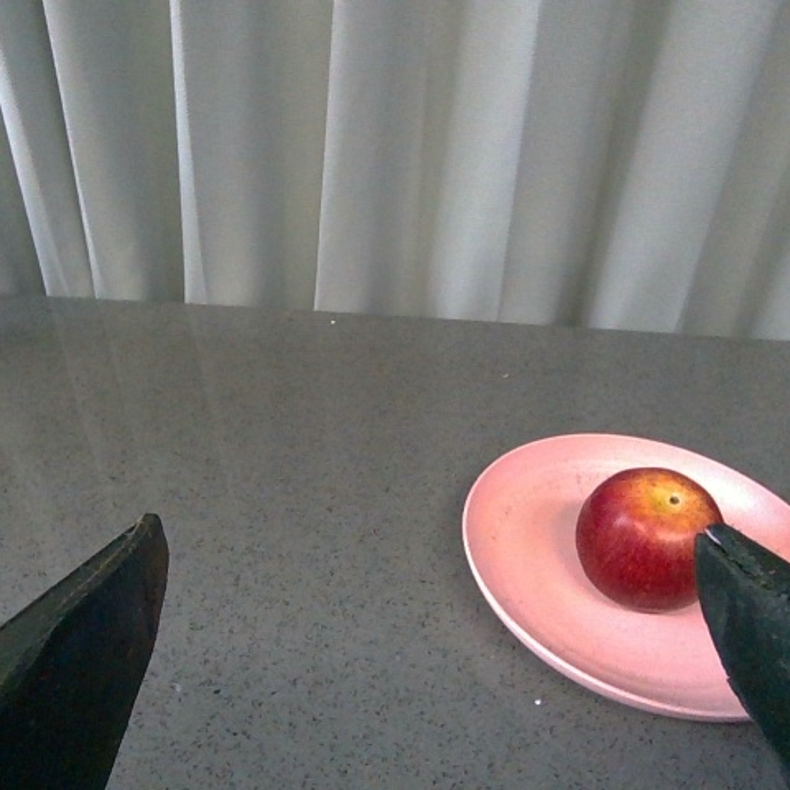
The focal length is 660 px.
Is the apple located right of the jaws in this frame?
yes
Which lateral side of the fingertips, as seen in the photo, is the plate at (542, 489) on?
right
